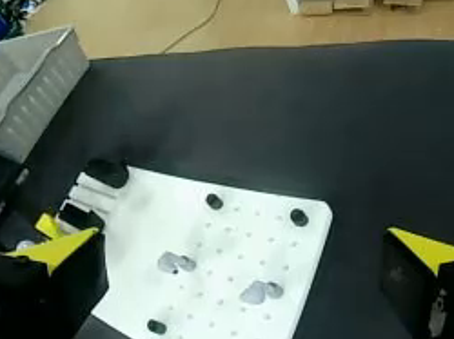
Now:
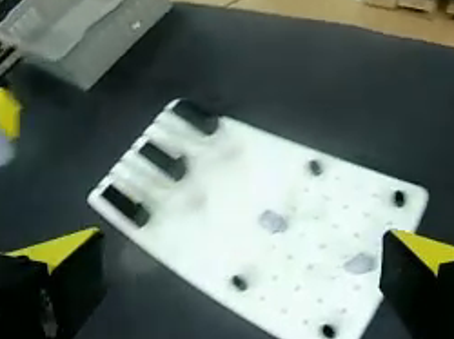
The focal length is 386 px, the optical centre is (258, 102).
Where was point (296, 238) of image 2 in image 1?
[205, 275]
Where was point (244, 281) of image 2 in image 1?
[161, 324]
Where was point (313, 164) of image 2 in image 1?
[212, 197]
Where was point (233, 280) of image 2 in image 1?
[150, 324]
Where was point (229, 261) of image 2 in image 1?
[147, 307]
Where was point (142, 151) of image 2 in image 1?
[62, 214]
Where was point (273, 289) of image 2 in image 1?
[189, 327]
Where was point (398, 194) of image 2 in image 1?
[297, 213]
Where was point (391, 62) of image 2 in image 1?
[286, 76]
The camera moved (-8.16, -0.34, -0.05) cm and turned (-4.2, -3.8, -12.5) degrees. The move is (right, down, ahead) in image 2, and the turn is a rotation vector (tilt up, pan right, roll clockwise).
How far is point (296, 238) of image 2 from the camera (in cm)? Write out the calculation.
In image 1: (205, 275)
Lens distortion: too large to triangulate
Depth ≈ 29.7 cm
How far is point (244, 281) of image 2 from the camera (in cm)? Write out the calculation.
In image 1: (161, 324)
Lens distortion: too large to triangulate
Depth ≈ 27.3 cm
